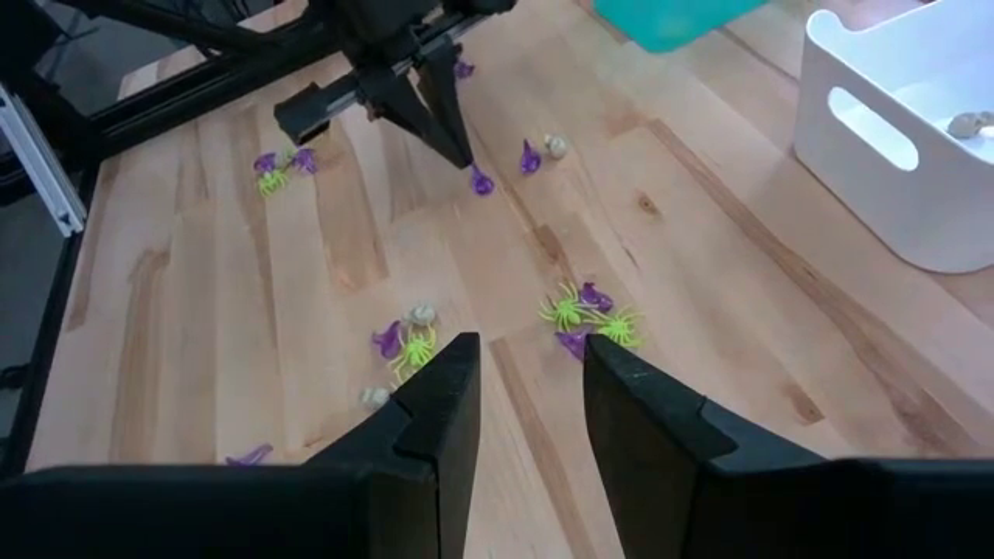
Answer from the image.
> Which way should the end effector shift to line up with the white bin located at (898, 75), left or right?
right
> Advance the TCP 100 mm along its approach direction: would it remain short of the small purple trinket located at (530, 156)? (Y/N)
Y
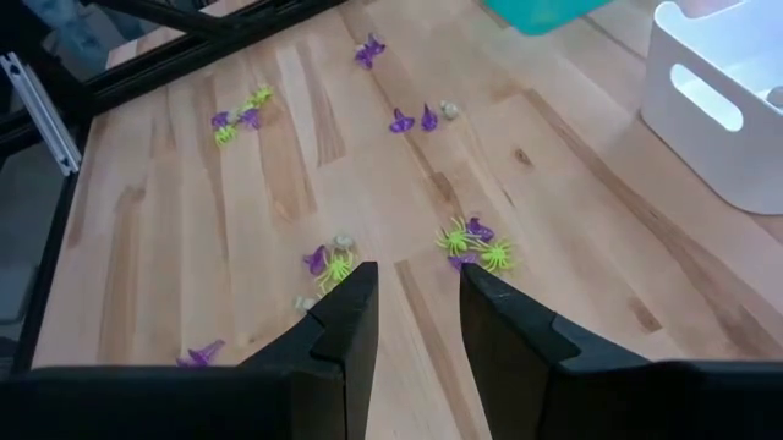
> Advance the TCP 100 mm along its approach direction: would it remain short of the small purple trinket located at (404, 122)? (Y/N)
Y
